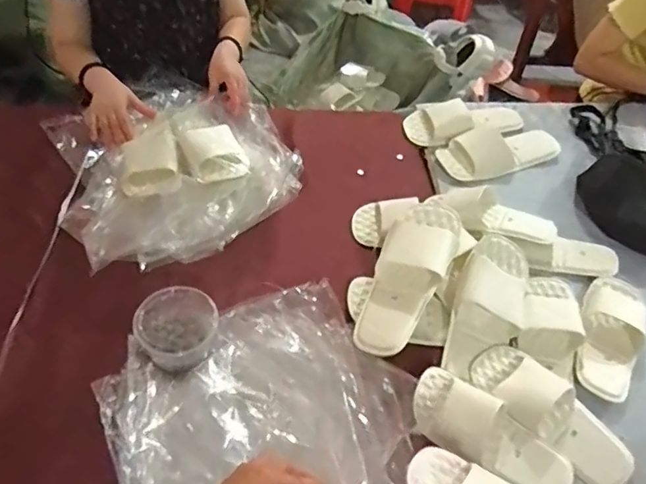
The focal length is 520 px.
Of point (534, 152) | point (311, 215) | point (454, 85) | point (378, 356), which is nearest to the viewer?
point (378, 356)

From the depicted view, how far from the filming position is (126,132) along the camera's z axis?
0.99 meters

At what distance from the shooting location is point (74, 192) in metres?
0.90

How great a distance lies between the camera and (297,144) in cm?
102.8

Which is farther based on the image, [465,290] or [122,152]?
[122,152]

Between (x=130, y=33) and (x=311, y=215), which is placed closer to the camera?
(x=311, y=215)

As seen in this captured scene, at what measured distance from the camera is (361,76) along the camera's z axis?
140.2cm

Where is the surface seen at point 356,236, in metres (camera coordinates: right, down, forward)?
(0.059, -0.011, 0.929)

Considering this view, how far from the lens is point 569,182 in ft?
3.42

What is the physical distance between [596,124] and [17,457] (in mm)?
1193

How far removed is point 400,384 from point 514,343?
0.658 ft

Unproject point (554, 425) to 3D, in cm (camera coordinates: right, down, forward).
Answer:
(32.1, 25.5, 74.6)

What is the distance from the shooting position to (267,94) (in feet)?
4.54

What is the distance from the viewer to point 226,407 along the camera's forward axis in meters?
0.70

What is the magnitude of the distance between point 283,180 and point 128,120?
1.121 feet

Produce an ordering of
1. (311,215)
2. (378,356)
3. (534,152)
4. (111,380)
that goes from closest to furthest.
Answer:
1. (111,380)
2. (378,356)
3. (311,215)
4. (534,152)

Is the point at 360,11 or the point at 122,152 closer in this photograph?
the point at 122,152

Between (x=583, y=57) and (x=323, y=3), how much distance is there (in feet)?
3.79

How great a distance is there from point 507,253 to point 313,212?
330mm

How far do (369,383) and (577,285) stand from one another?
41.2cm

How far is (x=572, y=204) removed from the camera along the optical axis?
101.7cm

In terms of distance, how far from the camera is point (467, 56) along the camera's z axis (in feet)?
4.21

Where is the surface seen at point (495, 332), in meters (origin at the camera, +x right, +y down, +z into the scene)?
(0.265, 0.139, 0.814)
